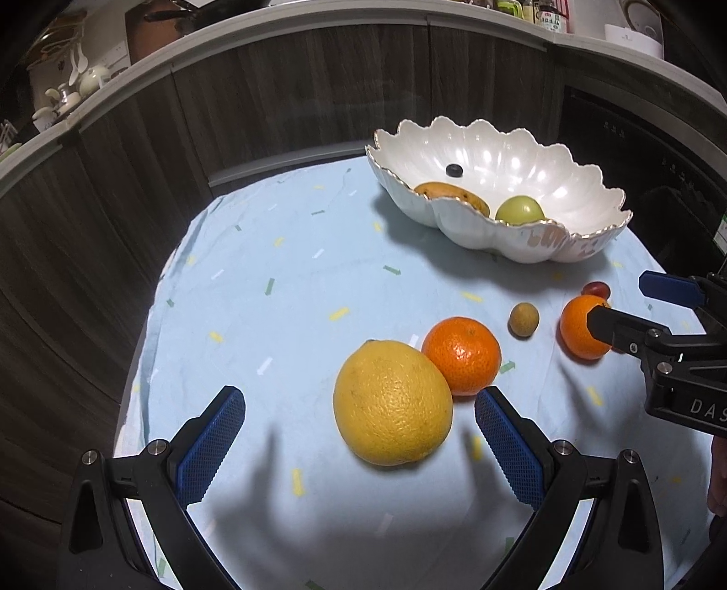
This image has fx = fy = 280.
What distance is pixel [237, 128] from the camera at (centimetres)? 52.7 cm
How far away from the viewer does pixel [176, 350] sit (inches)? 6.9 in
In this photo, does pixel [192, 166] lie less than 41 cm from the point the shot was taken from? no
